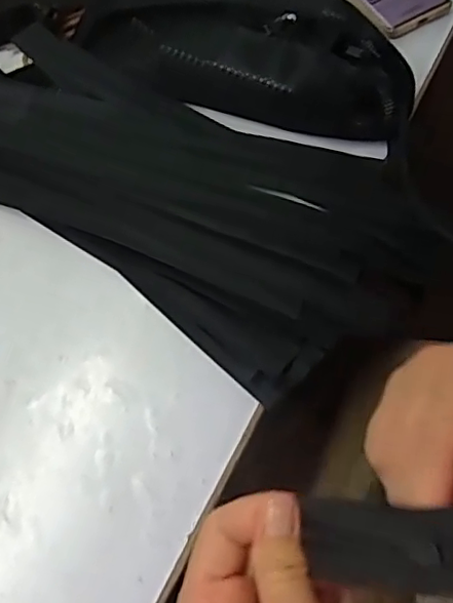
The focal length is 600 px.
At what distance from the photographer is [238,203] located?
1.470 ft

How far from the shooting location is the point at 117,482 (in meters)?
0.394

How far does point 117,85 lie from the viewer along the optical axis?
0.484m

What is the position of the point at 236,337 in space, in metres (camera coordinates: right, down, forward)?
(0.008, 0.021, 0.415)

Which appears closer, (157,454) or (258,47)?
(157,454)

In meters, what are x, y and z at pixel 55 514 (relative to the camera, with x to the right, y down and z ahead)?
(-0.100, 0.122, 0.389)

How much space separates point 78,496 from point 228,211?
0.691ft

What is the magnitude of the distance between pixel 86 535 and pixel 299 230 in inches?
9.37

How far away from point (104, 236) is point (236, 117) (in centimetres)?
15.0

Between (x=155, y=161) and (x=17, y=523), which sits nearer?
(x=17, y=523)

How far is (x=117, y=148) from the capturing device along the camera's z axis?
0.470 metres

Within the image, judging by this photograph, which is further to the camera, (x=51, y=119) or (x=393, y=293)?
(x=51, y=119)

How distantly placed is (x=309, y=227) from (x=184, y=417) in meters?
0.160

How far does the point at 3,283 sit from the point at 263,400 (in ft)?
0.663

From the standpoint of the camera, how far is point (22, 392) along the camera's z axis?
1.365 ft

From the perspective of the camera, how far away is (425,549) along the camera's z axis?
240 mm

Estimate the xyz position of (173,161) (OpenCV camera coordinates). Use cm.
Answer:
(-4.2, -11.2, 46.3)

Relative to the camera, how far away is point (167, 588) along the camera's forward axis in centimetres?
37.3

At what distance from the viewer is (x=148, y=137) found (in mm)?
473

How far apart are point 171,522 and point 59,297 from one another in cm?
16.7

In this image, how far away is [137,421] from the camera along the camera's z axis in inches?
16.06
